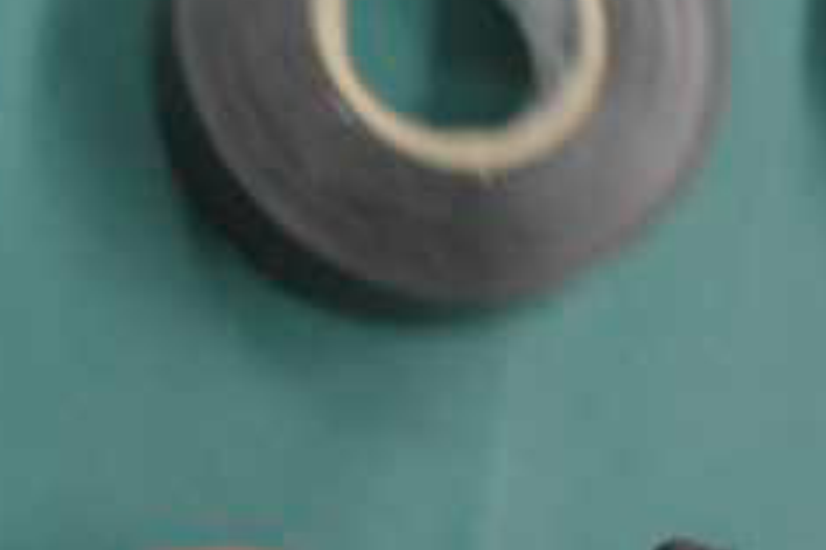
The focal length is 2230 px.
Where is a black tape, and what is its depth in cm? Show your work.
Location: (348, 215)
Opposite edges: (173, 35), (726, 35)
Size in pixels = 726 - 173 = 553 px
Physical size ≈ 6.9 cm
Distance = focal length * physical size / size in pixels = 2230 * 6.9 / 553 = 27.8 cm
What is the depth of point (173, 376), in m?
0.269
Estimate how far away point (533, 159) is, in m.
0.266
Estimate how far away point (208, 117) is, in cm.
25.7
